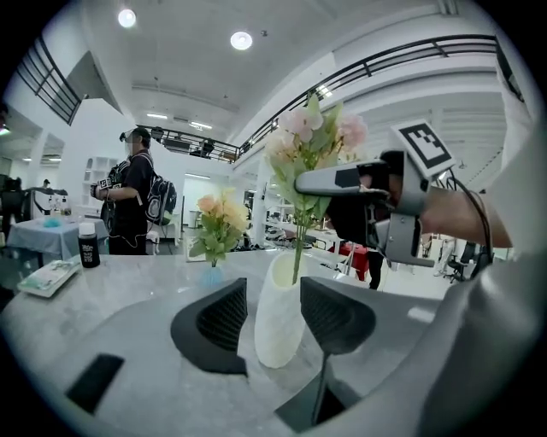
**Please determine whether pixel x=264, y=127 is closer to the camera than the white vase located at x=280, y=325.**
nope

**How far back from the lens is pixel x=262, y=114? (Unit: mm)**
about 4538mm

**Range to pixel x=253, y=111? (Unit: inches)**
about 180.2in

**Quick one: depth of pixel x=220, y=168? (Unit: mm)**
about 4804mm

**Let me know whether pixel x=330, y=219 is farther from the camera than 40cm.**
nope

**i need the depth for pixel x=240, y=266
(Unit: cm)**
about 55.4cm

